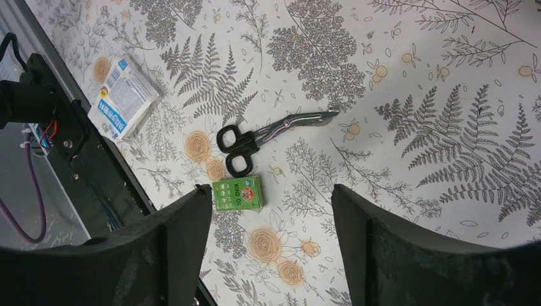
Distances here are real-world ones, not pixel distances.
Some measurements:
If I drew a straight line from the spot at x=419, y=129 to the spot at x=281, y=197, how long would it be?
0.155 m

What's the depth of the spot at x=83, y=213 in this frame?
0.445 m

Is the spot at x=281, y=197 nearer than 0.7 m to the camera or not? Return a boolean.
true

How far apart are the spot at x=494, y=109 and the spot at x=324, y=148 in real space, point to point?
0.148 m

